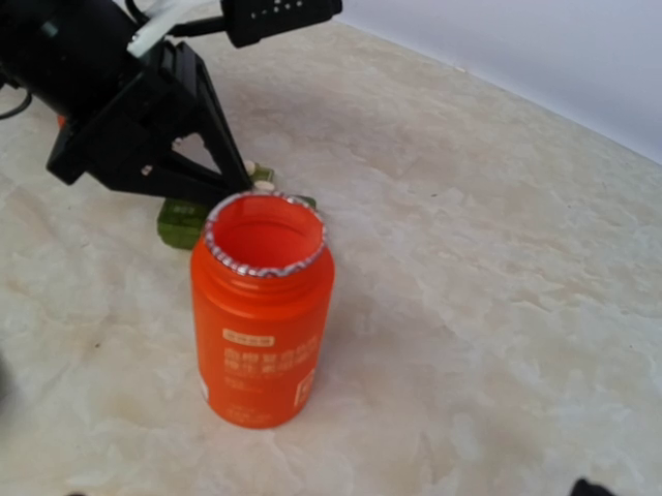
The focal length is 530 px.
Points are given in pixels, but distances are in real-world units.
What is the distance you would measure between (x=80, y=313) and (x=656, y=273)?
0.381 meters

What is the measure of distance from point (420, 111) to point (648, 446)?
320 mm

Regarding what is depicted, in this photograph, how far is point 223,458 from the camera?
0.727 feet

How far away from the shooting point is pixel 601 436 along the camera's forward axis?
0.821ft

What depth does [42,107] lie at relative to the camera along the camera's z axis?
1.281 ft

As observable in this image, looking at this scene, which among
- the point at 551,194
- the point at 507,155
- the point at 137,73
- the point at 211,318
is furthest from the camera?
the point at 507,155

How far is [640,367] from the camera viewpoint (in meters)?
0.285

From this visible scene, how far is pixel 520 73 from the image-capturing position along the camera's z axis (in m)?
0.530

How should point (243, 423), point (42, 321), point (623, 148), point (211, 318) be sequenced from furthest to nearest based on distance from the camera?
point (623, 148)
point (42, 321)
point (243, 423)
point (211, 318)

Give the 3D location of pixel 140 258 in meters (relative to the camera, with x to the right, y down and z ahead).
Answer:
(-0.107, 0.006, 0.295)

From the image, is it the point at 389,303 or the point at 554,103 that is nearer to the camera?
the point at 389,303

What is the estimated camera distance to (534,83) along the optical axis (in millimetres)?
527

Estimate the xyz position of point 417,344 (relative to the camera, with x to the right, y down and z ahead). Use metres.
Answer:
(0.049, 0.052, 0.279)

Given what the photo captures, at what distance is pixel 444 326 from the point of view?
0.951ft

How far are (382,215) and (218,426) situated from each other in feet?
0.584

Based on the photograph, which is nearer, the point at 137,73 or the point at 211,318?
the point at 211,318

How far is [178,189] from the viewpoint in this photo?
263mm

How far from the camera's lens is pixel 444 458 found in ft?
0.768

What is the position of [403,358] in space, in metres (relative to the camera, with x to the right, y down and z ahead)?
(0.041, 0.058, 0.272)

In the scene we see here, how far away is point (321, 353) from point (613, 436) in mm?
163

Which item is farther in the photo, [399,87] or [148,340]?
[399,87]

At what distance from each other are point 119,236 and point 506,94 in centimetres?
39.3

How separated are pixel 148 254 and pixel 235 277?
15.1 cm
